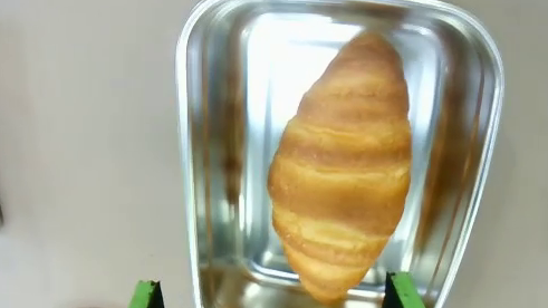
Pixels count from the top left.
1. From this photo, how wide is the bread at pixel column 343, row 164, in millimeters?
62mm
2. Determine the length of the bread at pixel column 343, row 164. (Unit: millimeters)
114mm
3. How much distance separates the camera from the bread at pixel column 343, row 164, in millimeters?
167mm
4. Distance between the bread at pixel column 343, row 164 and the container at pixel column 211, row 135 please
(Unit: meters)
0.063m
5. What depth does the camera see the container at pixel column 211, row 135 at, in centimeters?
18.9cm
